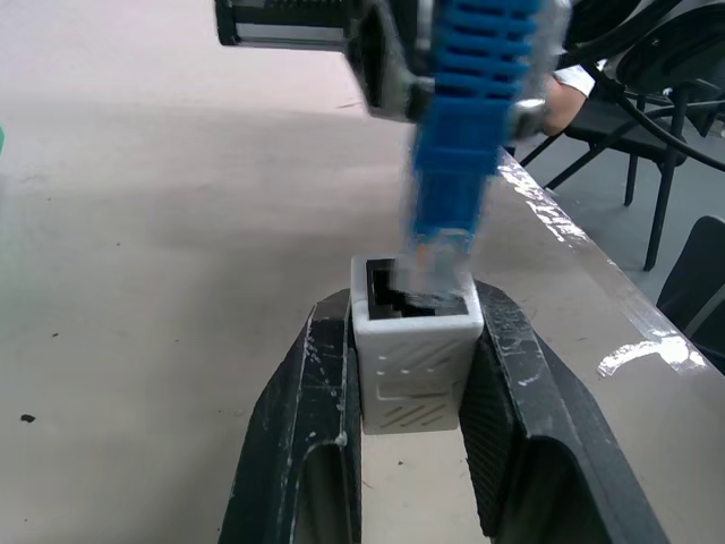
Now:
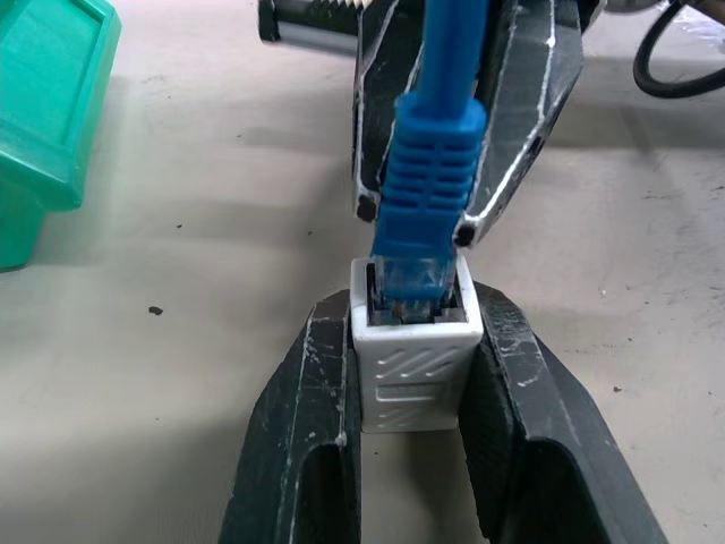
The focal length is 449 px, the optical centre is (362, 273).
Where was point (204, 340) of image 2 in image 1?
[73, 445]
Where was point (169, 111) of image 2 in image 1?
[48, 214]
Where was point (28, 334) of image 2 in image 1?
out of view
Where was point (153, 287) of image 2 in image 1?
[25, 396]
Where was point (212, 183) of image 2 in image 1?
[89, 291]
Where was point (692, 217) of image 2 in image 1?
hidden
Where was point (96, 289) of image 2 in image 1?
out of view
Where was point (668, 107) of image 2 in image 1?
hidden
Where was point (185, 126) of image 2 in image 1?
[64, 231]
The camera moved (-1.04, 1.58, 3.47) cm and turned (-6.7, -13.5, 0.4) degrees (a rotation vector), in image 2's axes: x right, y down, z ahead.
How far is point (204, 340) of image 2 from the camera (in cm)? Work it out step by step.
Same point in image 1: (73, 445)
Lens distortion: small
Corrected for the turn = (73, 445) rotated by (6.7, 13.5, -0.4) degrees = (213, 374)
Disparity in y = 374 − 340 = 34 px
Pixels from centre = 374 − 273 = 101 px
Depth = (focal length × move down − pixels from centre × move ahead) / disparity = (449 × 1.58 − 101 × 3.47) / 34 = (709.42 − 350.47) / 34 = 358.95 / 34 = 10.6 cm
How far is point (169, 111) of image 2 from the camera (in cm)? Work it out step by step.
Same point in image 1: (48, 214)
Lens distortion: small
Corrected for the turn = (48, 214) rotated by (6.7, 13.5, -0.4) degrees = (180, 172)
Disparity in y = 172 − 111 = 61 px
Pixels from centre = 172 − 273 = -101 px
Depth = (focal length × move down − pixels from centre × move ahead) / disparity = (449 × 1.58 − (-101) × 3.47) / 61 = (709.42 − (-350.47)) / 61 = 1059.89 / 61 = 17.4 cm
